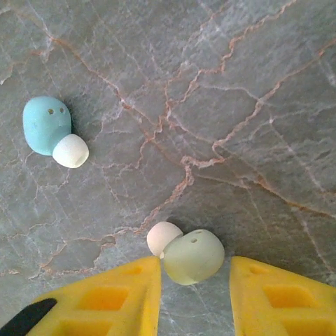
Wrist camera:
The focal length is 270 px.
Q1. What about the light teal earbud seen at column 45, row 124, within 4 centimetres of the jaw tips? Yes or no?
A1. No.

Q2. Next target the pale mint earbud seen at column 193, row 257: what gripper-frame move gets the fingertips there, in cm? Use a full sentence.
A2. The move that takes the tool tip to the pale mint earbud seen at column 193, row 257, in its own frame, is 0.1 centimetres left, 1.0 centimetres up and 0.5 centimetres back.

